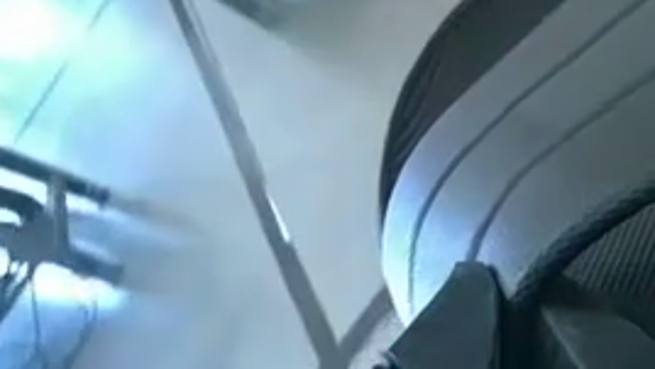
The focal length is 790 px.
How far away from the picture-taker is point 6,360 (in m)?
3.253

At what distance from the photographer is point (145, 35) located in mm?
3912

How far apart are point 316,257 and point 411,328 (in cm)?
209.5

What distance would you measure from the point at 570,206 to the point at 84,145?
4054 millimetres

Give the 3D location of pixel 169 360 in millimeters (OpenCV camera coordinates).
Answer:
(-481, 548, 2574)

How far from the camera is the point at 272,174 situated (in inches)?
99.62

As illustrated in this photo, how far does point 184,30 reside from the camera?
354.7 cm

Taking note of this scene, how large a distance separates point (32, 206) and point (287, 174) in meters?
1.474

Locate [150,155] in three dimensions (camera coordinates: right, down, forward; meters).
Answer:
(-0.701, -0.121, 3.317)

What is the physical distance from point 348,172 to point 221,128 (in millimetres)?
841

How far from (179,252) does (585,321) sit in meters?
2.779

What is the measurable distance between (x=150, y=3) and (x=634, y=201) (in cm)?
413.0

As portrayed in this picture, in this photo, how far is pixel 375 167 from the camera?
2132 millimetres

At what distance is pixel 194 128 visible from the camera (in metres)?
3.081

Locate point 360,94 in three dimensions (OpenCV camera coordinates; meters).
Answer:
(0.102, -0.264, 2.310)

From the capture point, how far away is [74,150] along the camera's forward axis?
404.4 centimetres

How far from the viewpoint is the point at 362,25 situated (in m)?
2.446

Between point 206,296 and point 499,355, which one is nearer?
point 499,355

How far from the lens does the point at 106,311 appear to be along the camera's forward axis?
3093mm
